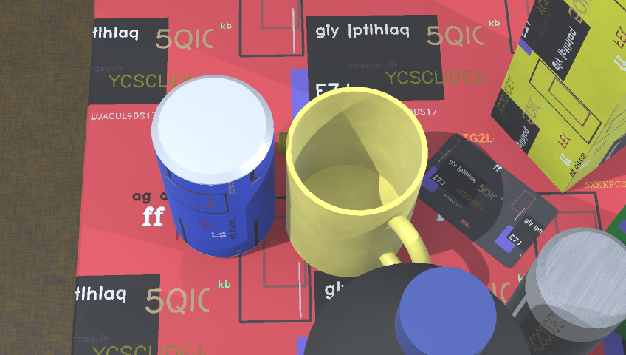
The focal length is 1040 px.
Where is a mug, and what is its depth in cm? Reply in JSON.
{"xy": [354, 172], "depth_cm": 67.6}
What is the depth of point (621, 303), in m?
0.51
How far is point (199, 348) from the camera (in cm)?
63.0
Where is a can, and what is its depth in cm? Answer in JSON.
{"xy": [217, 163], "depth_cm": 54.7}
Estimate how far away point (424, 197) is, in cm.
67.4
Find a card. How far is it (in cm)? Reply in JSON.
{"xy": [484, 200], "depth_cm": 67.4}
